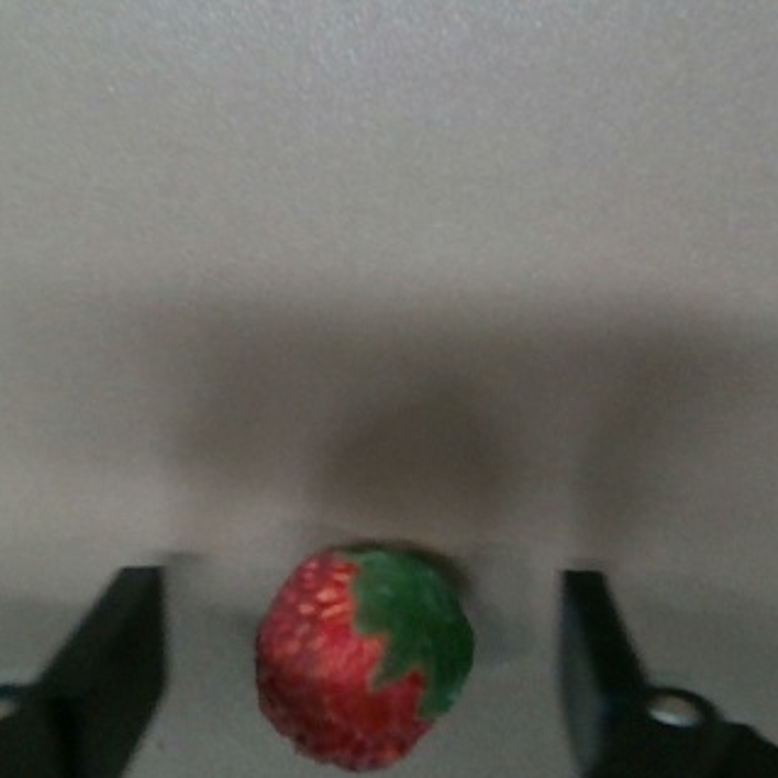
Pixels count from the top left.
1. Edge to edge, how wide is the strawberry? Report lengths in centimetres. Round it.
3
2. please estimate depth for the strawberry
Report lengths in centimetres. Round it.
14
